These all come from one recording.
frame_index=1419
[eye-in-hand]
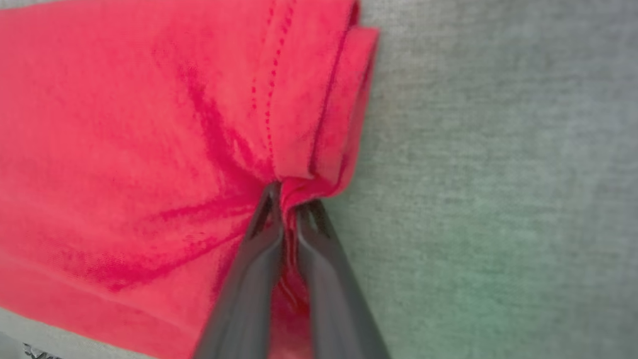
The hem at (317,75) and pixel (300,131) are 1.4 centimetres apart.
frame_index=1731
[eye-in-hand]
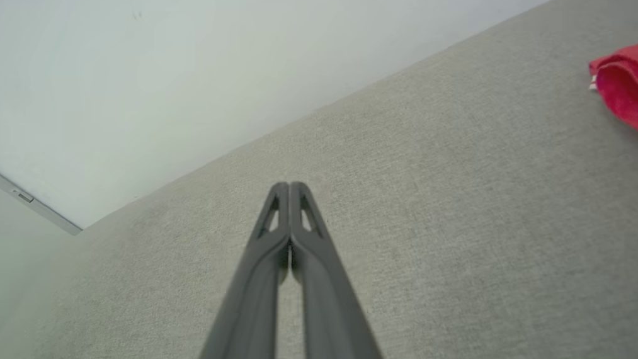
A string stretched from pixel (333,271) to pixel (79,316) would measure 45.4 centimetres.
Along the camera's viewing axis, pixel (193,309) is 27.8 centimetres out.
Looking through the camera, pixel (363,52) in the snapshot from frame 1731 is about 58.0 centimetres away.
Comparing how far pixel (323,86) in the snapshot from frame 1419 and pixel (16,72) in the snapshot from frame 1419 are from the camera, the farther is pixel (16,72) in the snapshot from frame 1419.
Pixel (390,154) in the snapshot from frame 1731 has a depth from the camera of 30.3 centimetres.
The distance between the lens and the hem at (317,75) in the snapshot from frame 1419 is 7.7 centimetres.
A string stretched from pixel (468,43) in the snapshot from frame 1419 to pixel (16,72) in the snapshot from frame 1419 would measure 15.1 centimetres.
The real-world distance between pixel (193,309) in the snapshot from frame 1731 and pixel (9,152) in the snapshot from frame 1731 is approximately 84.4 centimetres.
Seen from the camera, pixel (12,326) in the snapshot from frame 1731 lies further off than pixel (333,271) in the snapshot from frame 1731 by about 37.9 centimetres.
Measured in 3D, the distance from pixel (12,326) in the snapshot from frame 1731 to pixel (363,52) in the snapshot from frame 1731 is 77.6 centimetres.
